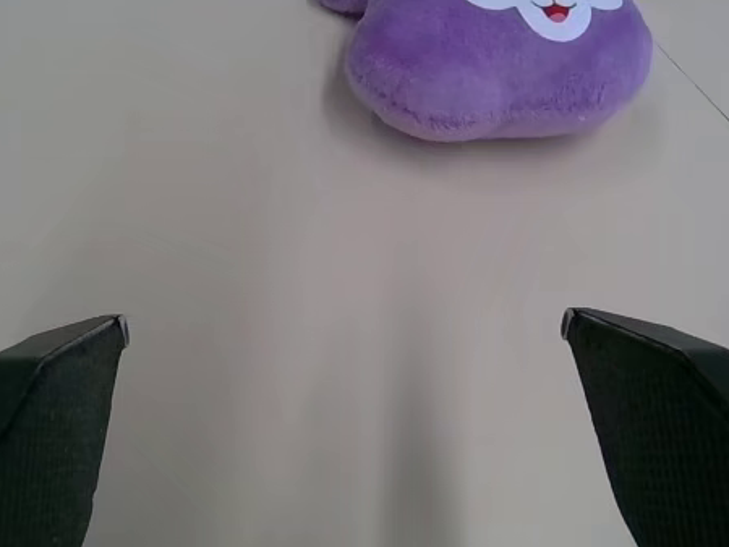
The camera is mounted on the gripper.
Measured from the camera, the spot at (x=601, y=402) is 0.094m away.
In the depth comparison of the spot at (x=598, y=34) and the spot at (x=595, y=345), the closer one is the spot at (x=595, y=345).
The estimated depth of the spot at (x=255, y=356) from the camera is 0.171m.
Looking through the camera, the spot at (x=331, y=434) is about 0.163m away.
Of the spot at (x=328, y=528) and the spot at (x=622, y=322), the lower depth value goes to the spot at (x=622, y=322).
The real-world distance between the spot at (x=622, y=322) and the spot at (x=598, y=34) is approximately 0.147m.
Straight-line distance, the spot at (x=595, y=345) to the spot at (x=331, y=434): 0.085m.
